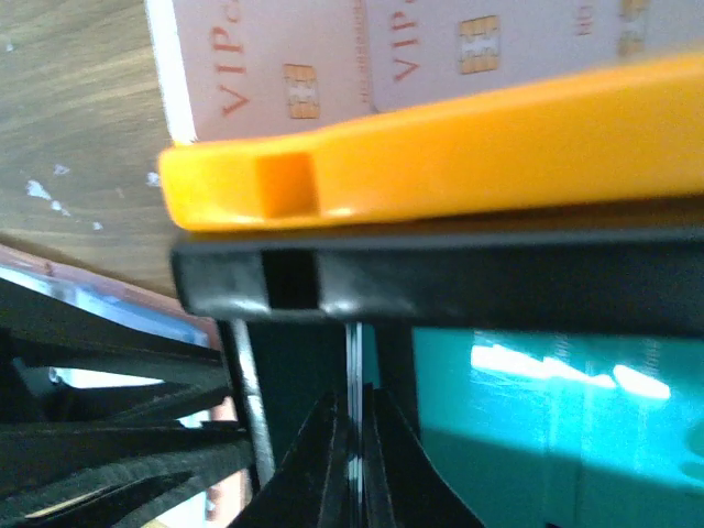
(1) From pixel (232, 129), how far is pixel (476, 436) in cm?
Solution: about 10.5cm
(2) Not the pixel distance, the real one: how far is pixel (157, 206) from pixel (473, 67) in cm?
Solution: about 11.6cm
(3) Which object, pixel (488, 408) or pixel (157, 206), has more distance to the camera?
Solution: pixel (157, 206)
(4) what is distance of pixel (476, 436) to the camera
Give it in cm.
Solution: about 12.4cm
